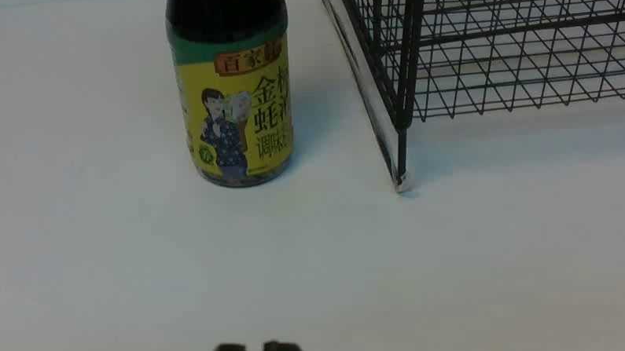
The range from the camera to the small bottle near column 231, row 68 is 32.8 cm.
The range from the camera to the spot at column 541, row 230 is 34.9 cm.
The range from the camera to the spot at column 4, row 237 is 34.1 cm.
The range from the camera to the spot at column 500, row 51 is 47.7 cm.
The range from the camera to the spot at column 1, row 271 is 32.3 cm.
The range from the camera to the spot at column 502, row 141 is 40.4 cm.
